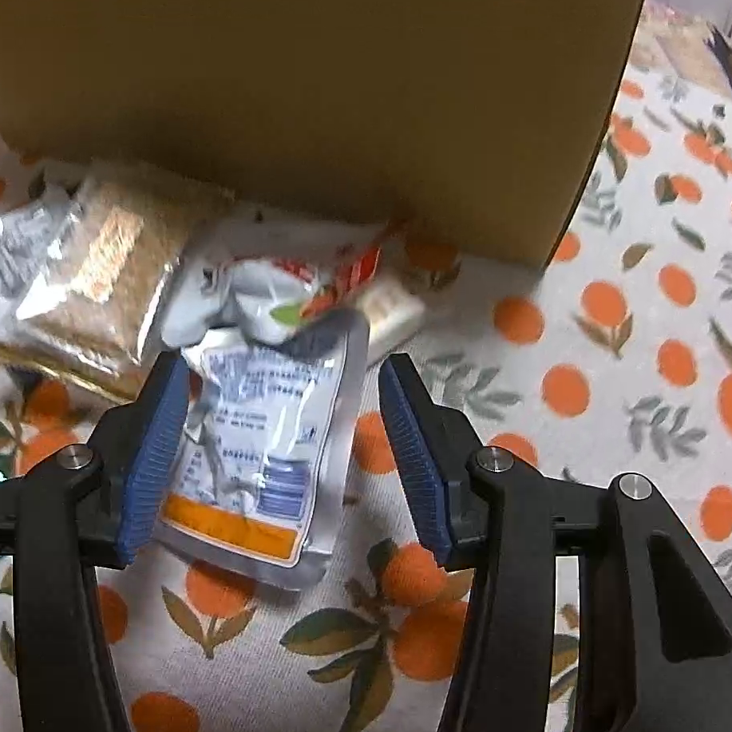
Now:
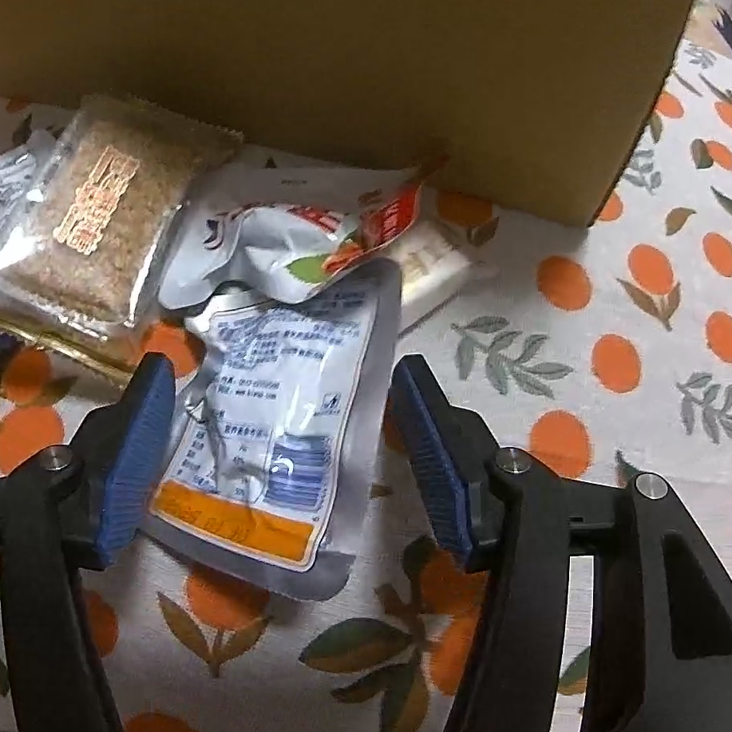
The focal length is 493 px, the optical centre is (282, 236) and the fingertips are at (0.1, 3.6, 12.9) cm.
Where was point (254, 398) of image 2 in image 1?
[246, 428]
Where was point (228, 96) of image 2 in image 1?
[222, 157]
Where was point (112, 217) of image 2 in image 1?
[121, 270]
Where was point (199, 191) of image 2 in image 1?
[196, 245]
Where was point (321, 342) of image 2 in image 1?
[300, 381]
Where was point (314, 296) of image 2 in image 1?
[293, 338]
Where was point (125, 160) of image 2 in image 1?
[131, 218]
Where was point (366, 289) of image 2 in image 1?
[337, 333]
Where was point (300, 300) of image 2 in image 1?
[281, 341]
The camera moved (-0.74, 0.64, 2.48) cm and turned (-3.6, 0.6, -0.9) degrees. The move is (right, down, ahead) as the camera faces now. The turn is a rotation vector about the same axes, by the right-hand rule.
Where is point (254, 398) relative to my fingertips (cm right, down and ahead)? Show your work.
Match in image 1: (246, 428)
Lens distortion: too large to triangulate
Depth ≈ 10.9 cm
Right of the camera = (x - centre x) * depth / focal length = (254 - 282) * 10.9 / 493 = -0.6 cm
Down from the camera = (y - centre y) * depth / focal length = (398 - 236) * 10.9 / 493 = 3.6 cm
Offset = (right, down, depth) - fingertips = (-0.6, 3.6, 10.9) - (0.1, 3.6, 12.9) = (-0.7, 0.0, -2.0) cm
If I closed now, would that point be between the fingertips? yes
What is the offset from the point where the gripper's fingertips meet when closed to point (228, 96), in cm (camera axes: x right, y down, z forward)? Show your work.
Match in image 1: (222, 157)
Lens distortion: too large to triangulate
Depth ≈ 17.5 cm
Right of the camera ≈ -2.0 cm
Down from the camera ≈ -5.1 cm
Offset = (right, down, depth) - fingertips = (-2.0, -5.1, 17.5) - (0.1, 3.6, 12.9) = (-2.1, -8.7, 4.6) cm
If I closed now, would that point be between the fingertips? no
